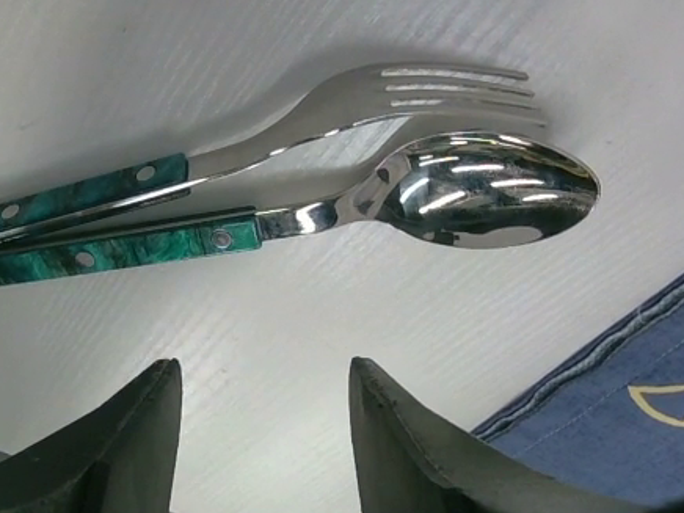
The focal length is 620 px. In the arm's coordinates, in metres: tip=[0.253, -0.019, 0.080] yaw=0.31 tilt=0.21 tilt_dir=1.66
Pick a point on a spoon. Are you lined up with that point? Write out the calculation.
Spoon: pixel (472, 189)
Going straight down, the gripper lands at: (256, 245)
Error right in the image ≈ 0.062 m
Error up in the image ≈ 0.023 m
Image right, in the arm's axes = (cos(yaw), sin(yaw)) = (cos(0.31), sin(0.31)) = (0.952, 0.305)
Image up, in the arm's axes = (-sin(yaw), cos(yaw)) = (-0.305, 0.952)
Move = error right * image right + error up * image up = 0.062 * (0.952, 0.305) + 0.023 * (-0.305, 0.952) = (0.052, 0.041) m
New position = tip + move = (0.253, -0.019) + (0.052, 0.041) = (0.305, 0.022) m
Distance to move = sqrt(0.052^2 + 0.041^2) = 0.066 m
Lined up (within 0.02 m)? 0.066 >= 0.02, so no
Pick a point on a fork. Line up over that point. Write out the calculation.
Fork: pixel (367, 94)
Going straight down, the gripper lands at: (256, 245)
Error right in the image ≈ 0.031 m
Error up in the image ≈ 0.048 m
Image right, in the arm's axes = (cos(yaw), sin(yaw)) = (cos(0.31), sin(0.31)) = (0.952, 0.305)
Image up, in the arm's axes = (-sin(yaw), cos(yaw)) = (-0.305, 0.952)
Move = error right * image right + error up * image up = 0.031 * (0.952, 0.305) + 0.048 * (-0.305, 0.952) = (0.015, 0.055) m
New position = tip + move = (0.253, -0.019) + (0.015, 0.055) = (0.268, 0.036) m
Distance to move = sqrt(0.015^2 + 0.055^2) = 0.057 m
Lined up before moving (within 0.02 m)? 0.057 >= 0.02, so no
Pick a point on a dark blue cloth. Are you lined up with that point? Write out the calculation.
Dark blue cloth: pixel (643, 421)
Going straight down, the gripper lands at: (256, 245)
Error right in the image ≈ 0.169 m
Error up in the image ≈ -0.105 m
Image right, in the arm's axes = (cos(yaw), sin(yaw)) = (cos(0.31), sin(0.31)) = (0.952, 0.305)
Image up, in the arm's axes = (-sin(yaw), cos(yaw)) = (-0.305, 0.952)
Move = error right * image right + error up * image up = 0.169 * (0.952, 0.305) + (-0.105) * (-0.305, 0.952) = (0.193, -0.048) m
New position = tip + move = (0.253, -0.019) + (0.193, -0.048) = (0.446, -0.067) m
Distance to move = sqrt(0.193^2 + (-0.048)^2) = 0.199 m
Lined up (within 0.02 m)? 0.199 >= 0.02, so no
